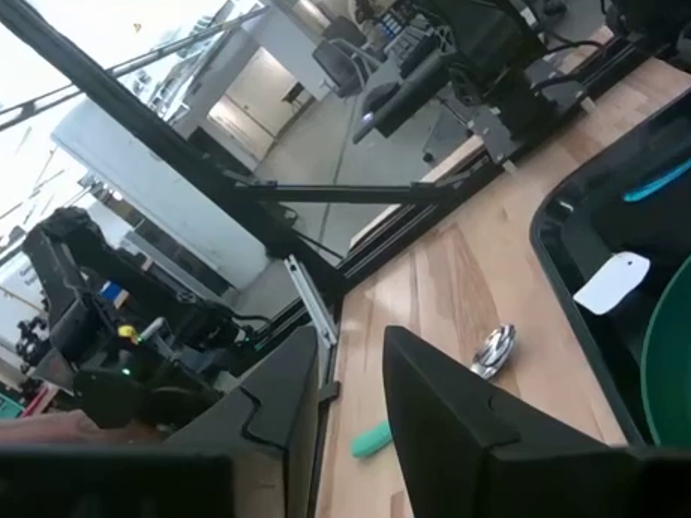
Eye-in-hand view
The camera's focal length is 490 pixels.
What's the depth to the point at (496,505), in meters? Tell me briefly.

Measured from the camera, the point at (496,505) is 0.058 meters away.

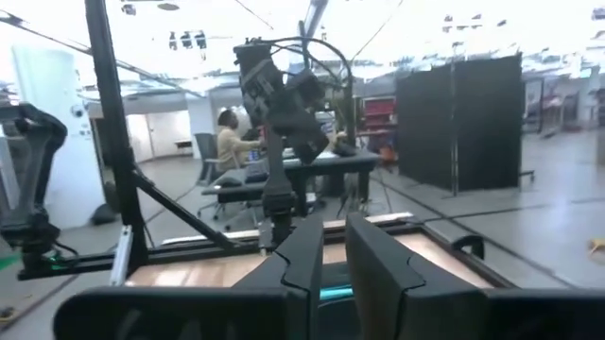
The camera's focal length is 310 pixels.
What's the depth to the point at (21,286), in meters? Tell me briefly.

Measured from the camera, the point at (21,286) is 2.442 meters away.

